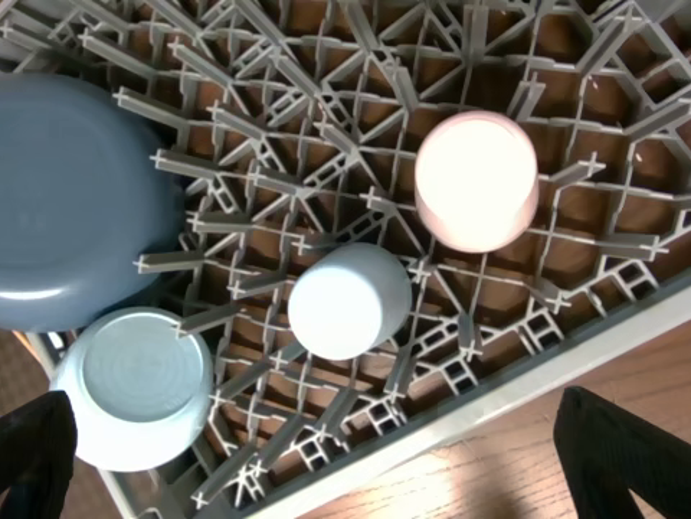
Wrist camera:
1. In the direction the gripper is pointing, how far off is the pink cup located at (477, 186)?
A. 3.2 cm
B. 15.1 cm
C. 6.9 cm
B
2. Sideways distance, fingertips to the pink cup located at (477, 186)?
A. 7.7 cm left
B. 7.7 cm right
B
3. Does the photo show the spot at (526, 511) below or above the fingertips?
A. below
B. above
A
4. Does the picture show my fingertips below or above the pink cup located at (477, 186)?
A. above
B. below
B
